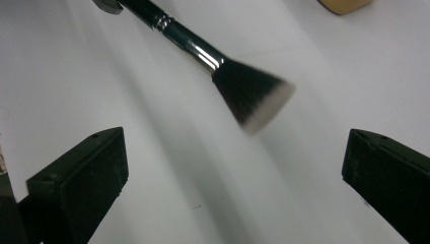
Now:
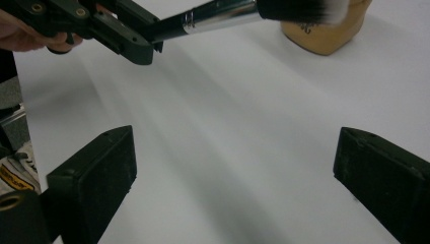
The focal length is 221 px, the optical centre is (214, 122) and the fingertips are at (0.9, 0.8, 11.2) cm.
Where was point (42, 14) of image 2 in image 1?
out of view
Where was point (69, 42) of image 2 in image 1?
out of view
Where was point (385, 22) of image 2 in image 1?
out of view
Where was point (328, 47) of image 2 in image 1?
[343, 6]
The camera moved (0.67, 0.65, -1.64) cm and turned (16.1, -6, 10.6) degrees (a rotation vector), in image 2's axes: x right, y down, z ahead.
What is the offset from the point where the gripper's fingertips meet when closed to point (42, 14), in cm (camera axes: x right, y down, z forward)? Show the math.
Match in image 1: out of view, so can't triangulate
Depth ≈ 13.1 cm
Right of the camera = (x - centre x) × depth / focal length = (42 - 214) × 13.1 / 221 = -10.2 cm
Down from the camera = (y - centre y) × depth / focal length = (14 - 122) × 13.1 / 221 = -6.4 cm
From the fingertips = (right, down, depth) - fingertips = (-10.2, -6.4, 13.1) - (0.9, 0.8, 11.2) = (-11.1, -7.2, 1.9) cm
Between the fingers? no
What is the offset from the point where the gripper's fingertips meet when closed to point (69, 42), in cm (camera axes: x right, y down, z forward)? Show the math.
Match in image 1: out of view, so can't triangulate
Depth ≈ 18.0 cm
Right of the camera = (x - centre x) × depth / focal length = (69 - 214) × 18.0 / 221 = -11.8 cm
Down from the camera = (y - centre y) × depth / focal length = (42 - 122) × 18.0 / 221 = -6.5 cm
From the fingertips = (right, down, depth) - fingertips = (-11.8, -6.5, 18.0) - (0.9, 0.8, 11.2) = (-12.7, -7.3, 6.8) cm
Between the fingers? no
